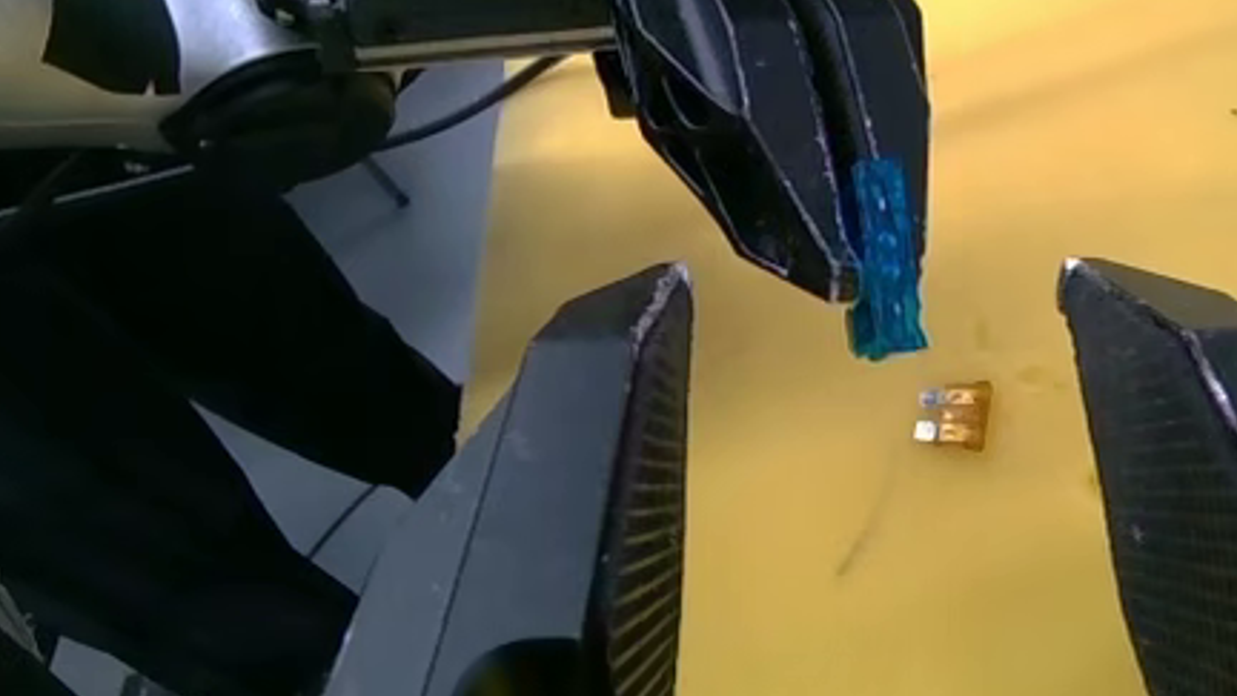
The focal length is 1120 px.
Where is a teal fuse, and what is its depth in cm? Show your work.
Location: (883, 262)
Edges: (877, 155), (889, 355)
Apparent span = √((889 − 877)² + (355 − 155)²) = 200 px
Actual span ≈ 2.0 cm
Depth = focal length × actual span ÷ apparent span = 1120 × 2.0 ÷ 200 = 11.2 cm
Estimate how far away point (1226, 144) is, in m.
0.312
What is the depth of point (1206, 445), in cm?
7.0
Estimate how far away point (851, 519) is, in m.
0.278
